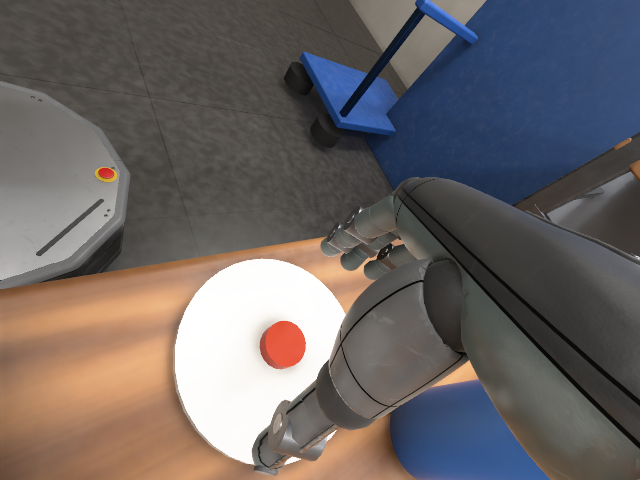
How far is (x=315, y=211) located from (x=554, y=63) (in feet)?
4.033

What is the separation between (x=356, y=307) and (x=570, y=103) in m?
1.711

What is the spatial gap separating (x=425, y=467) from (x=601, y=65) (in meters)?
1.671

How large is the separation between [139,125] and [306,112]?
101.1 centimetres

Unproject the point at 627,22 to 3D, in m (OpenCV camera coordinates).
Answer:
(1.158, -0.819, 1.151)

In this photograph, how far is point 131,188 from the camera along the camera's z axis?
3.538ft

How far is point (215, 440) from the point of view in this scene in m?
0.199

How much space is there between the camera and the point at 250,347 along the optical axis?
0.240 meters

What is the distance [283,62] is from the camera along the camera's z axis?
2074 millimetres

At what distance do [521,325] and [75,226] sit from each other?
0.870 meters

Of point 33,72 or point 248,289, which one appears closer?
point 248,289

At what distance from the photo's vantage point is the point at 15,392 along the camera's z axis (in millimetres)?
168

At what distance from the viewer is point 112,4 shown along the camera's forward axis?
1468 mm

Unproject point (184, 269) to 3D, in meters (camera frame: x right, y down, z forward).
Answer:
(-0.111, 0.024, 0.249)

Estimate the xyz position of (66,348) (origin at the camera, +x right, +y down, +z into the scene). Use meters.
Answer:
(-0.156, 0.067, 0.188)

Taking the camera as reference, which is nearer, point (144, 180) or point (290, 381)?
point (290, 381)

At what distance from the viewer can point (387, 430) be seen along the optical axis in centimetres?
27.8

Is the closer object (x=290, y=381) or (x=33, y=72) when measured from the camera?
(x=290, y=381)

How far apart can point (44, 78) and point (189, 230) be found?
29.63 inches

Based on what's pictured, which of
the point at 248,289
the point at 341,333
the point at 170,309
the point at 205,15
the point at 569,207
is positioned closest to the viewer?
the point at 341,333

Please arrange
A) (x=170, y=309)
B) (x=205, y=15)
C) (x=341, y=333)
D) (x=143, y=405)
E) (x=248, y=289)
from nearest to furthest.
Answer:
(x=341, y=333) < (x=143, y=405) < (x=170, y=309) < (x=248, y=289) < (x=205, y=15)

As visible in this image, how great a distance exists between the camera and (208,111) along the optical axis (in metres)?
1.467

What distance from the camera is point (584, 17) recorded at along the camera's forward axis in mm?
1237
